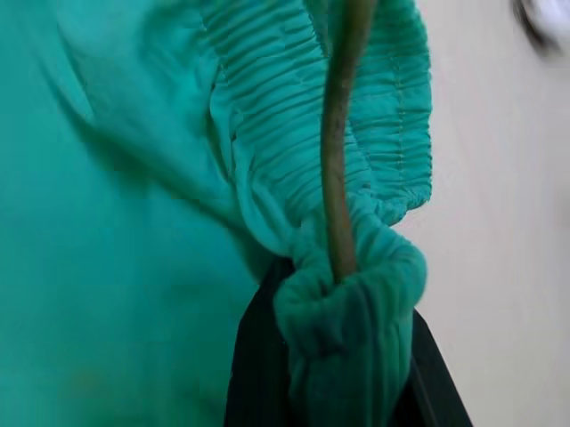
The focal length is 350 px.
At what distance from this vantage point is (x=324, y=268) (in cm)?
6.3

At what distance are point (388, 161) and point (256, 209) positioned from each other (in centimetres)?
4.0

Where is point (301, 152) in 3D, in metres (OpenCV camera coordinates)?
(0.005, -0.015, 0.084)

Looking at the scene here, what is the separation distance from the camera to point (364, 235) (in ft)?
0.212

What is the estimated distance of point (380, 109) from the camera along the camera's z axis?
96 mm

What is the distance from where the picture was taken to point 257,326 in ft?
0.210

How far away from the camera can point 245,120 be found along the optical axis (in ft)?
0.293

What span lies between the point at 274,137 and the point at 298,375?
5.4 centimetres

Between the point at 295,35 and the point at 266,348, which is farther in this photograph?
the point at 295,35

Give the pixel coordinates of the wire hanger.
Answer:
(340, 132)

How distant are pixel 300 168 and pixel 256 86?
2.4 cm

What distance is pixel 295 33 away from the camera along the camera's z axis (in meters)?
0.086

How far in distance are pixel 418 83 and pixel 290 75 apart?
0.039 m

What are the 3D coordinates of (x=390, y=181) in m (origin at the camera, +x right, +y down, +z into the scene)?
(0.030, -0.009, 0.096)

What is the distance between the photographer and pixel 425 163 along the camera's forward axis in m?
0.102

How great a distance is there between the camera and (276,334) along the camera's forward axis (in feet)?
0.202

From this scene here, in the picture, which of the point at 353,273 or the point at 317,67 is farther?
the point at 317,67
